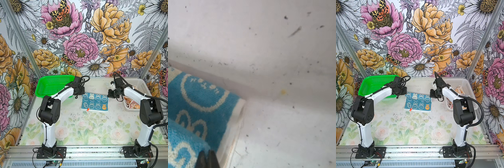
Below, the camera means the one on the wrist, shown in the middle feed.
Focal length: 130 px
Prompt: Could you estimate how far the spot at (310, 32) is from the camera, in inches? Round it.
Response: 5 inches.

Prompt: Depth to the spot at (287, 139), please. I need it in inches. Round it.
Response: 6 inches.

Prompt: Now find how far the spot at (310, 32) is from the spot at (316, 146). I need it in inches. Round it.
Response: 4 inches.

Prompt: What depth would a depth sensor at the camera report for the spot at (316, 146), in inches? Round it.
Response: 6 inches.

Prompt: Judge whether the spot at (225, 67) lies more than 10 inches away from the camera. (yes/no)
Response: No.

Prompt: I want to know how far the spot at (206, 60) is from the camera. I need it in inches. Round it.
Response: 5 inches.

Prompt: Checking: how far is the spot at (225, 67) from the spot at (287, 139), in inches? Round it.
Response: 3 inches.

